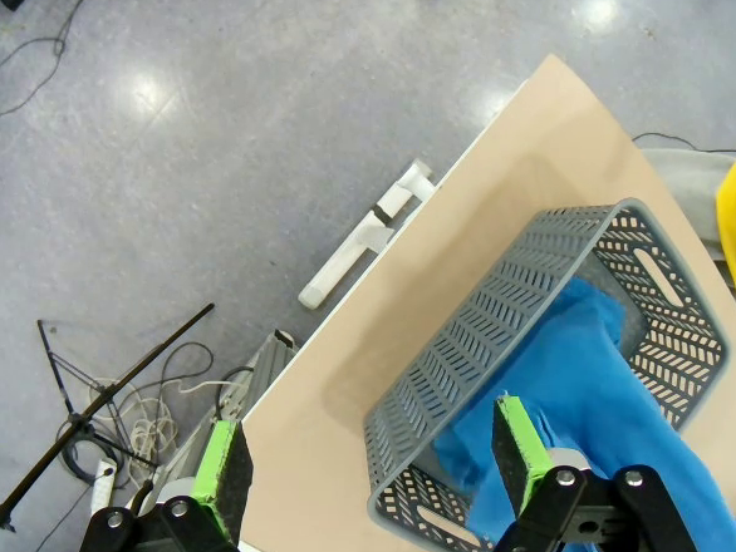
the basket near x=479, y=319 depth from viewpoint (inches) ... 14.0
point x=304, y=237 depth from viewpoint (inches) ... 49.0
point x=374, y=469 depth from viewpoint (inches) ... 12.8
point x=484, y=547 depth from viewpoint (inches) ... 14.0
point x=658, y=518 depth from viewpoint (inches) ... 2.7
point x=700, y=340 depth from viewpoint (inches) ... 14.2
